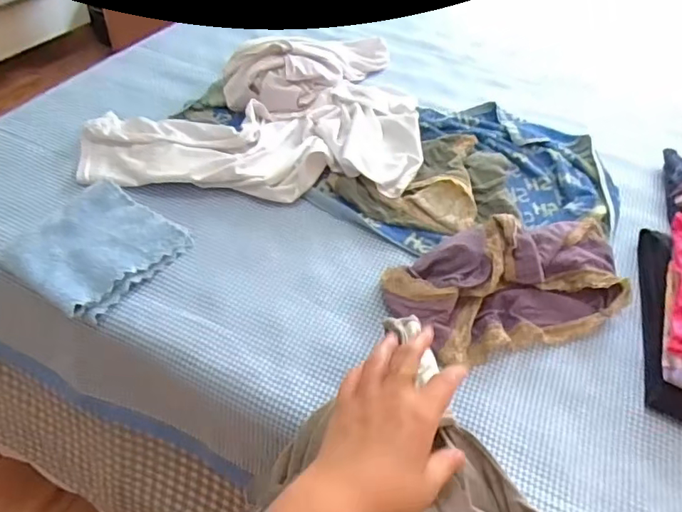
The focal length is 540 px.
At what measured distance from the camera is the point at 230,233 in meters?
0.60

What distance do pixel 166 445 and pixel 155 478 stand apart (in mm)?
59

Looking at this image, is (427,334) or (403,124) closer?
(427,334)

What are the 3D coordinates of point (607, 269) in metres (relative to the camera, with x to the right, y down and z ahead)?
(0.283, 0.014, 0.581)

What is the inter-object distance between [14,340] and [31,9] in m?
1.34

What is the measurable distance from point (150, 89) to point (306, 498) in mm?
671

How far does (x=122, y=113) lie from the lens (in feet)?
2.40

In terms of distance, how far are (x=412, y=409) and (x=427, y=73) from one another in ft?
2.21

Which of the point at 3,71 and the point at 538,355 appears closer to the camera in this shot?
the point at 538,355

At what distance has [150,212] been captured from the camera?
582 millimetres

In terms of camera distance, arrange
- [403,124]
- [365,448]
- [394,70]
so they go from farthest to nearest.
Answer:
[394,70] → [403,124] → [365,448]

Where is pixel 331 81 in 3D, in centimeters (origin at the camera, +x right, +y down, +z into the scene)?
(-1.3, -24.7, 76.6)

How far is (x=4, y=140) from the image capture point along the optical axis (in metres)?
0.67

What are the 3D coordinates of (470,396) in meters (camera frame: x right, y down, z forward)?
(0.119, 0.130, 0.501)

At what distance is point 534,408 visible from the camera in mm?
504

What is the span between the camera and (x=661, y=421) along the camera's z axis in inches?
19.26

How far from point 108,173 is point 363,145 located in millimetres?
308

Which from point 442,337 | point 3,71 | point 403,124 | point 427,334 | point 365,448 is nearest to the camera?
point 365,448

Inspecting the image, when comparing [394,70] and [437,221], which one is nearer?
[437,221]

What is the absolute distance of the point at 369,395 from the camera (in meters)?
0.38

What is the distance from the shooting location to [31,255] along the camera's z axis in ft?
1.70

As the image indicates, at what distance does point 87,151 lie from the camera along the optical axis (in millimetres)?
667

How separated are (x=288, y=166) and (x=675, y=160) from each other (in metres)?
0.52
